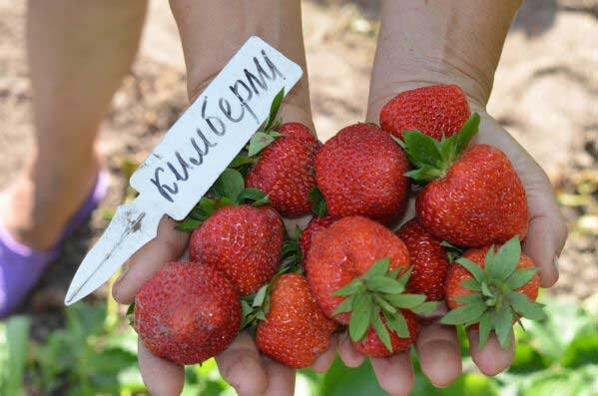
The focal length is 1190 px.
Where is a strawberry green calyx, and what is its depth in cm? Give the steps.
Location: (495, 294)
Edge pixels: (479, 346), (517, 236)
Size in pixels = sqrt((517 - 479)^2 + (346 - 236)^2) = 116 px
Physical size ≈ 4.5 cm
Distance from the camera = focal length * physical size / size in pixels = 1190 * 4.5 / 116 = 46.2 cm
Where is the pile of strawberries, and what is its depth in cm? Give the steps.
Location: (349, 238)
Edge pixels: (137, 298), (523, 191)
Size in pixels = sqrt((523 - 137)^2 + (298 - 191)^2) = 401 px
Physical size ≈ 16.2 cm
Distance from the camera = focal length * physical size / size in pixels = 1190 * 16.2 / 401 = 48.1 cm
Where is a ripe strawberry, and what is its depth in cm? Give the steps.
Location: (363, 279)
Edge pixels: (330, 225), (401, 346)
Size in pixels = sqrt((401 - 330)^2 + (346 - 225)^2) = 140 px
Physical size ≈ 5.4 cm
Distance from the camera = focal length * physical size / size in pixels = 1190 * 5.4 / 140 = 45.9 cm
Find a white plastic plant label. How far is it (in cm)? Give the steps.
Location: (191, 157)
Edge pixels: (67, 302), (279, 53)
Size in pixels = sqrt((279 - 67)^2 + (302 - 53)^2) = 327 px
Physical size ≈ 14.5 cm
Distance from the camera = focal length * physical size / size in pixels = 1190 * 14.5 / 327 = 52.8 cm
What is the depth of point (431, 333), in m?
0.494
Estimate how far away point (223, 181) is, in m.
0.516
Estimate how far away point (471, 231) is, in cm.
47.6
